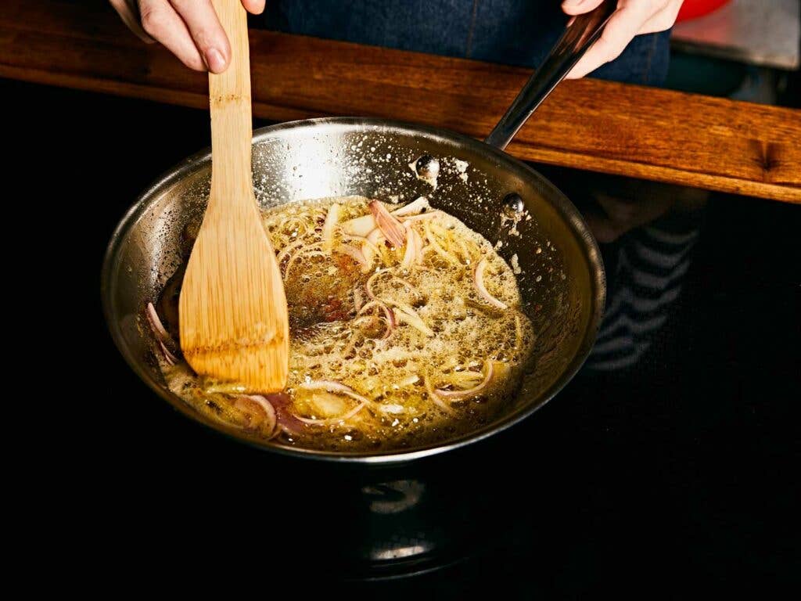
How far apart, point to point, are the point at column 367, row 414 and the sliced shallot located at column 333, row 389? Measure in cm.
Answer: 2.4
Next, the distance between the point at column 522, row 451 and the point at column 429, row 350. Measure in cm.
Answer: 7.8
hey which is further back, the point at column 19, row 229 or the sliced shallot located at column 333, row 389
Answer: point at column 19, row 229
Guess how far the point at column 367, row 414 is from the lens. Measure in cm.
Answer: 63.2
